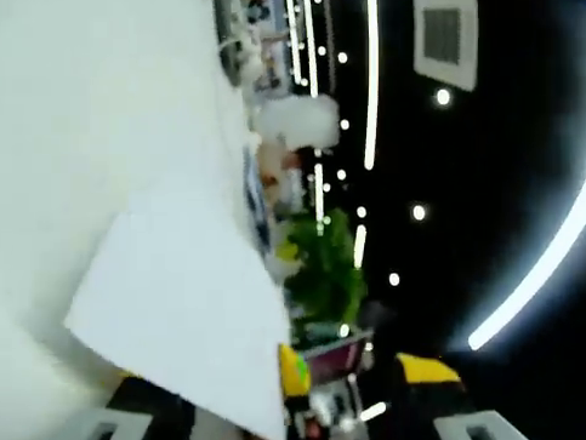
(1) Compute the depth of point (303, 84) in camera coordinates. Round it.
Solution: Looks like 5.4 m.
(2) What is the Euclidean distance between point (218, 64) and point (381, 324)? Round it.
Solution: About 2.1 m apart.
(3) What is the depth value of point (381, 324)? Round it.
Solution: I'd estimate 1.9 m.
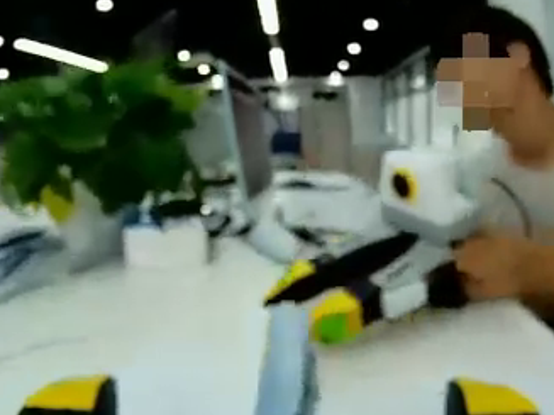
(4) Compute the depth of the white table at (7, 358) in camera coordinates. Round it.
Solution: Looks like 0.2 m.
(5) What is the Euclidean distance between point (277, 221) and point (288, 143)? Round it.
Solution: About 6.1 m apart.
(6) What is the depth value of point (288, 143)? Round it.
Solution: I'd estimate 6.4 m.
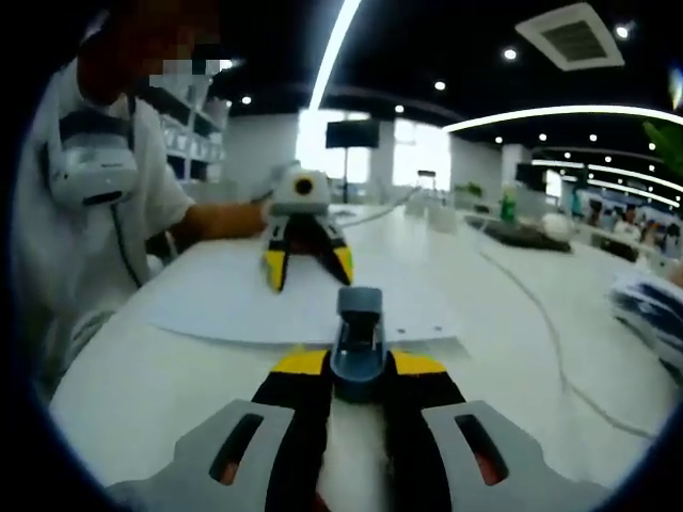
(7) Compute the depth of point (494, 175) in camera coordinates. Round it.
Solution: Looks like 5.0 m.
(8) What is the Euclidean distance between the blue-grey hole punch at (360, 320) and point (491, 396)? Round it.
Solution: About 0.1 m apart.
(9) What is the depth value of the blue-grey hole punch at (360, 320)? Round it.
Solution: I'd estimate 0.1 m.
